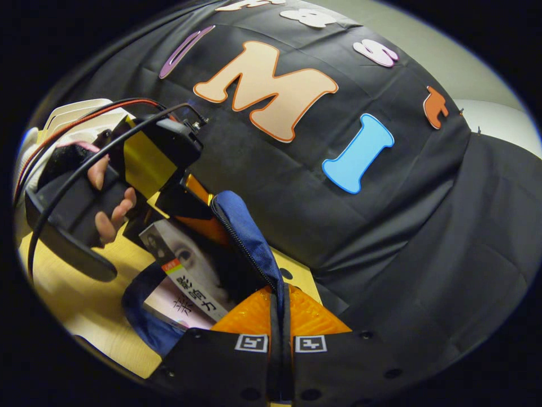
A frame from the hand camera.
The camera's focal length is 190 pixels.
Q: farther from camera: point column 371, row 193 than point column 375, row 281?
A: No.
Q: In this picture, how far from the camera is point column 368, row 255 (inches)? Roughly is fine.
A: About 26 inches.
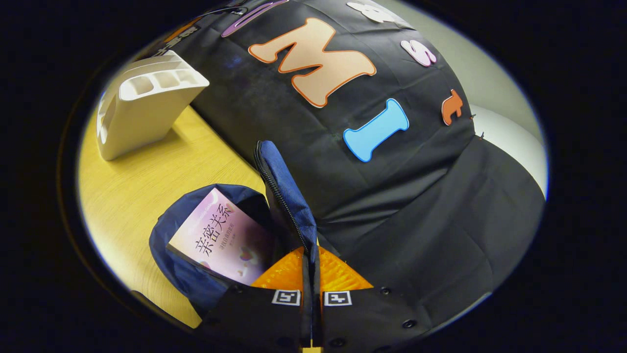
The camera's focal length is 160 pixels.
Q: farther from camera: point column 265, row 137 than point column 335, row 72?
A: Yes.
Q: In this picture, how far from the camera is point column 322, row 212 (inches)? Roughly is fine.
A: About 29 inches.
